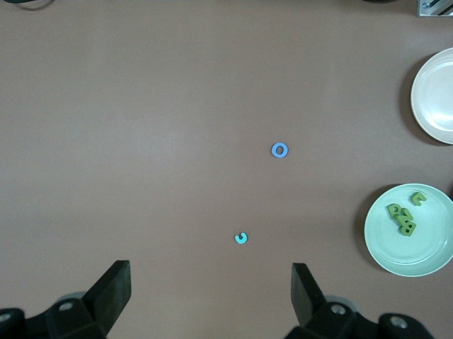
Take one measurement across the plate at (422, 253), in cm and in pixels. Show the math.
Actual size ≈ 19.6 cm
Edges: (408, 183), (408, 276)
Size in pixels = 276 − 183 = 93 px
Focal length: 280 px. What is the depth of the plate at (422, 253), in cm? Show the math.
Distance from the camera = focal length × actual size ÷ size in pixels = 280 × 19.6 ÷ 93 = 59.0 cm
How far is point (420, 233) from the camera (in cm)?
58.8
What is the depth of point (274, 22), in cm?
59.0
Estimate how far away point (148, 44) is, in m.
0.603
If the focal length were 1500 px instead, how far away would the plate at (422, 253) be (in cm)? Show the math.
Distance from the camera = focal length × actual size ÷ size in pixels = 1500 × 19.6 ÷ 93 = 316.1 cm
